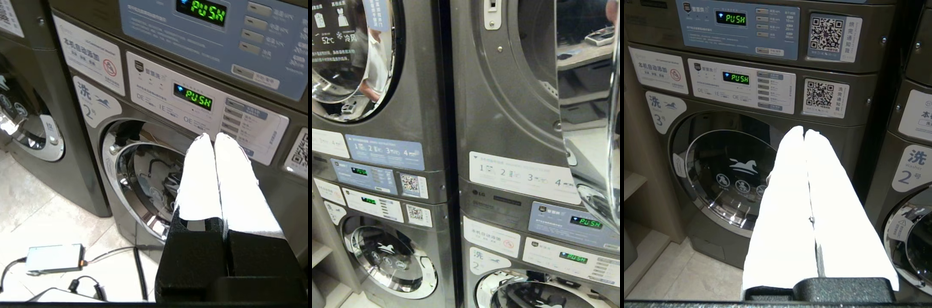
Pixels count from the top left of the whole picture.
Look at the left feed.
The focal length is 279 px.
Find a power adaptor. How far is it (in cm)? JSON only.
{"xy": [54, 258], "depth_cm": 112.7}
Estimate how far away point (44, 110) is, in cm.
82.8
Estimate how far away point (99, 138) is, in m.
0.735
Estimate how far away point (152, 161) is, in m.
0.663
